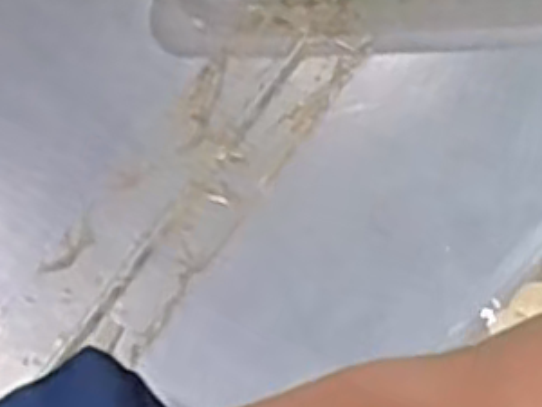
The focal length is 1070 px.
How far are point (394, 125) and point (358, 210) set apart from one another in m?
0.038

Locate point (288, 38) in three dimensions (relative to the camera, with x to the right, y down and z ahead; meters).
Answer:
(0.007, -0.067, 0.441)

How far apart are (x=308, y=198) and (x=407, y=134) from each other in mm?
44

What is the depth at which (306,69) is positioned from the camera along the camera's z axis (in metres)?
0.433

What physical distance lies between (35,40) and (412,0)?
0.154 metres

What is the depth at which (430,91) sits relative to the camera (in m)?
0.414

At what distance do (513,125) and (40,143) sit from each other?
0.182 metres

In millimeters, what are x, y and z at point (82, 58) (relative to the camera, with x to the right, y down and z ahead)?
(-75, -59, 454)

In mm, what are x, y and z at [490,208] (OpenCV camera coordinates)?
(79, 2, 383)

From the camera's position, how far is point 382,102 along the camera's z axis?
0.418 m

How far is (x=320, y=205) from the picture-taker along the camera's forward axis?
0.404m

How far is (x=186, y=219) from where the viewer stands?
0.412 m

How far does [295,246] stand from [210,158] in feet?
0.171

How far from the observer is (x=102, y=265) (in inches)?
16.22

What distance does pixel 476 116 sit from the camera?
15.90 inches

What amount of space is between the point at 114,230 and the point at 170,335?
0.163 feet

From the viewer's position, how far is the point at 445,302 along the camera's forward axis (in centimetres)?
37.3

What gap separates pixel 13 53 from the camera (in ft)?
1.507
